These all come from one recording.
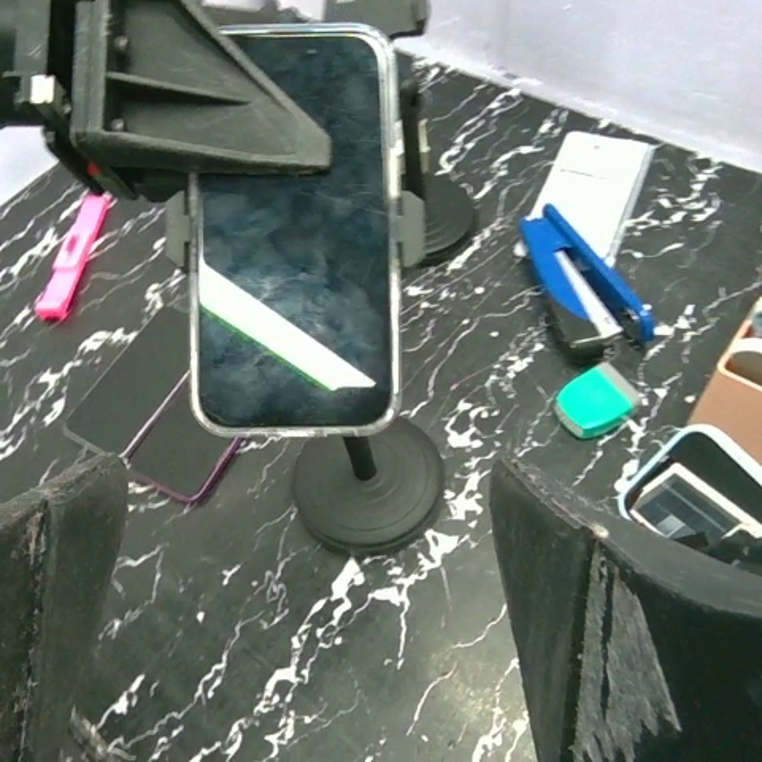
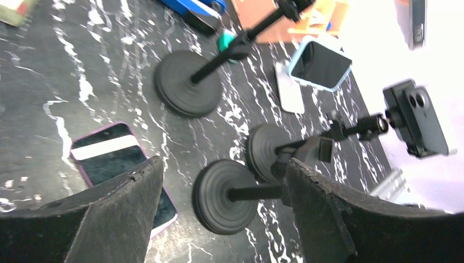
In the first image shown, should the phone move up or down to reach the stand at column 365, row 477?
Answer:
down
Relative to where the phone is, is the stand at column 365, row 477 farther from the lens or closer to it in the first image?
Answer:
farther
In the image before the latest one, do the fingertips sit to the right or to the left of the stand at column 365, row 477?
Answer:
left
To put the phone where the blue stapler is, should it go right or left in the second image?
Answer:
left
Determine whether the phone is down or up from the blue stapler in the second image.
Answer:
down
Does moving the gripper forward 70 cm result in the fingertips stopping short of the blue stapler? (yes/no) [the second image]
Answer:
no
